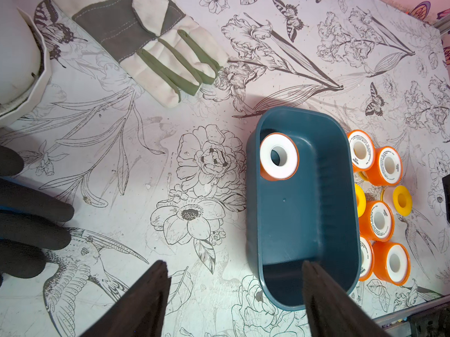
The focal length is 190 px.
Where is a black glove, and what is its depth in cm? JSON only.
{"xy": [18, 212], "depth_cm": 19.8}
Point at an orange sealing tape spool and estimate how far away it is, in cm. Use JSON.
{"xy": [391, 263], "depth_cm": 36.9}
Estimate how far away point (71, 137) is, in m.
0.24
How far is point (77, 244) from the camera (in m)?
0.22
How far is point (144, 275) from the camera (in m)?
0.08
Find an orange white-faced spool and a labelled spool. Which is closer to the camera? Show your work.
Orange white-faced spool: pixel (385, 173), depth ≈ 34.9 cm
Labelled spool: pixel (278, 146), depth ≈ 30.8 cm
Depths: 30.8 < 34.9
Closer to the camera: labelled spool
